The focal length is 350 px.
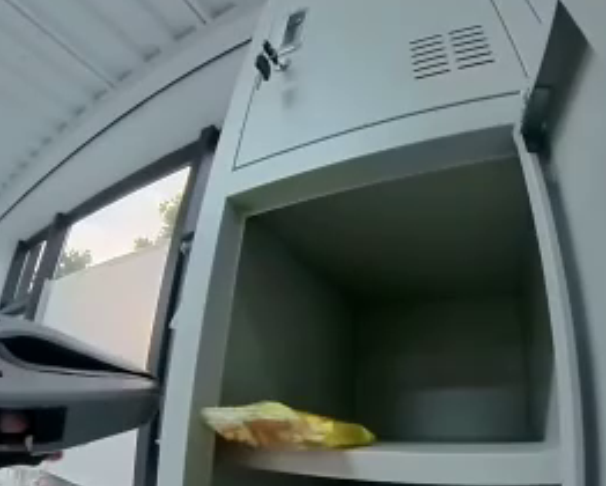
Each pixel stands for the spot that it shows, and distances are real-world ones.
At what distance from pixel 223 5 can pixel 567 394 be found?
76.58 inches

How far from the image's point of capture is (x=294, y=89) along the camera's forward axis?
349 mm

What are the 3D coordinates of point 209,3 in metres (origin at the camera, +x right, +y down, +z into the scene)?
(-0.455, -1.143, 1.554)

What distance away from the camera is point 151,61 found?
5.969 ft

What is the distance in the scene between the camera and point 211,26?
5.270 feet

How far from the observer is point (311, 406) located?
15.83 inches

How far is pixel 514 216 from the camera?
1.065ft

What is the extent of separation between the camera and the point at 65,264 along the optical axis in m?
2.298

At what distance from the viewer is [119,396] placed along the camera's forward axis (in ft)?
0.490

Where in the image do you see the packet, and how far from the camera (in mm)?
(285,424), 218 mm

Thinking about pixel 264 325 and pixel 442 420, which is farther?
pixel 442 420

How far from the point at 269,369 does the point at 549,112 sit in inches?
12.32

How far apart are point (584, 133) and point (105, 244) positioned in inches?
92.45

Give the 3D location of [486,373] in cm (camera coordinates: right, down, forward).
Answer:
(29.2, 20.2, 48.1)

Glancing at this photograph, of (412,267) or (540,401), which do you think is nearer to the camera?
(540,401)

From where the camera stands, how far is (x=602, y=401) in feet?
0.368

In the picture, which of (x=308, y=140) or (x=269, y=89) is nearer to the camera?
(x=308, y=140)

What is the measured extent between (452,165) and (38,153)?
312.5cm
